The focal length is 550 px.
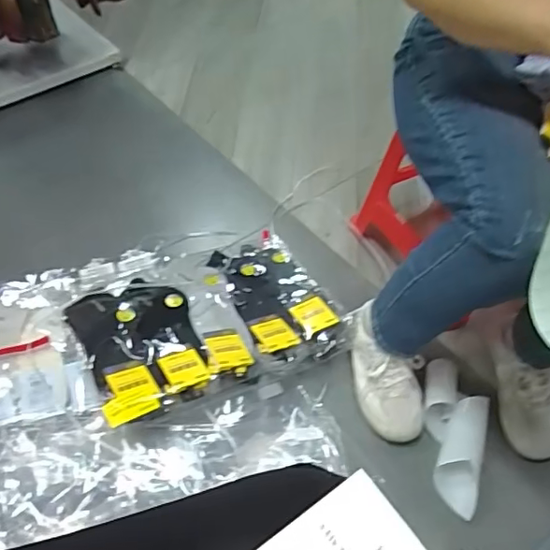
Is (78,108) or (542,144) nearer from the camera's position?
(542,144)

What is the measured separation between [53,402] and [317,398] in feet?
1.320

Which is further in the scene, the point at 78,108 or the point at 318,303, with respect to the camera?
the point at 78,108

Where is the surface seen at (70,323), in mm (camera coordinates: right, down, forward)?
(-321, 78, 846)

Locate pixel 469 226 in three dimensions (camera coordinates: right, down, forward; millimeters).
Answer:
(208, -49, 606)

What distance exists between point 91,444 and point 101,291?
25.4cm

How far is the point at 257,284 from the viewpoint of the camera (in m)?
0.988

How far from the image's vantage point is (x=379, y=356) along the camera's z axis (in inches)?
33.18

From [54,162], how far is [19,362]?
2.321 feet

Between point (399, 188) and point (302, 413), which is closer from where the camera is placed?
point (302, 413)

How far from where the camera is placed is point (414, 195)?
121.6cm

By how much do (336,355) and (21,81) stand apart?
1068 mm

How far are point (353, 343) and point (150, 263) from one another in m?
0.380

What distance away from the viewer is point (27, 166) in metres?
1.386

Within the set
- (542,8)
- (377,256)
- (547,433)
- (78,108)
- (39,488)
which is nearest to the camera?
(542,8)

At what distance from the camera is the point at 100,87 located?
1342mm

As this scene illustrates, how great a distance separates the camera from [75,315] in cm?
84.5

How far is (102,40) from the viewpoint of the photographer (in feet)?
4.873

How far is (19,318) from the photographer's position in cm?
87.0

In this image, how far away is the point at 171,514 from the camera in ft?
1.229

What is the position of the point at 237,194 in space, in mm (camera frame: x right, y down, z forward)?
(-90, -181, 1285)

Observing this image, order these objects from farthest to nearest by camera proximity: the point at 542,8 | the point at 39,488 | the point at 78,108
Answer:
the point at 78,108 > the point at 39,488 > the point at 542,8

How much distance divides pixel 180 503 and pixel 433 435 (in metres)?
0.571
